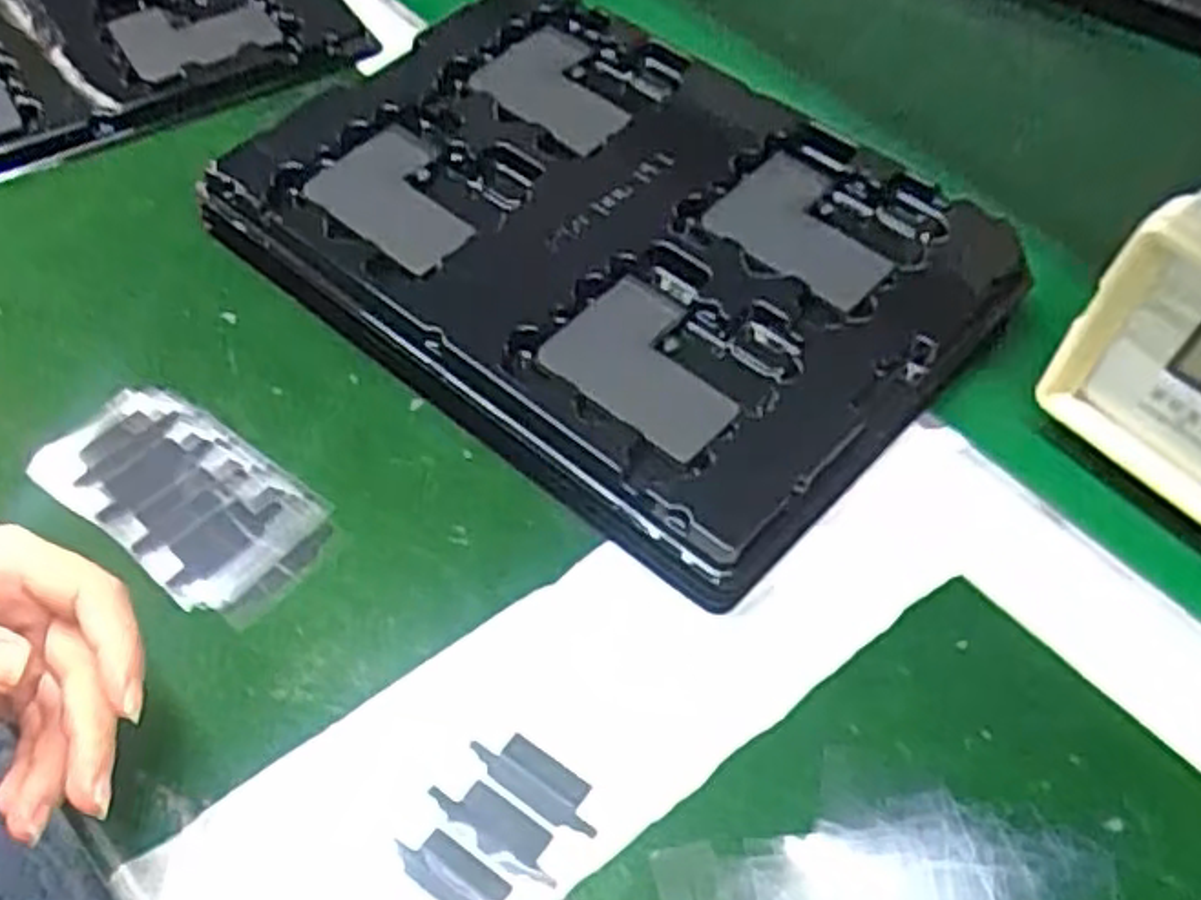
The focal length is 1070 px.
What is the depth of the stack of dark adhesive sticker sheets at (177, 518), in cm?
41.5
